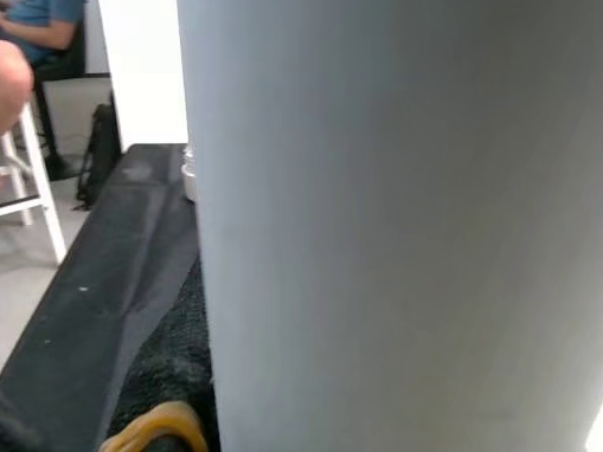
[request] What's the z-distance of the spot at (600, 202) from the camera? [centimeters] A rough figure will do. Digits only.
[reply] 4
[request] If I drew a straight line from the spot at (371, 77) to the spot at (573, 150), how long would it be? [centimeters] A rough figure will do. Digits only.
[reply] 2
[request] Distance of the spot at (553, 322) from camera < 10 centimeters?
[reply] yep
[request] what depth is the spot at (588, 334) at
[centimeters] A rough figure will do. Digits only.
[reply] 5
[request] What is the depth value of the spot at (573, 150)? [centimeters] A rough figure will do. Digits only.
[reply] 4
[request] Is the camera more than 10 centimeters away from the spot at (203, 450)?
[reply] nope
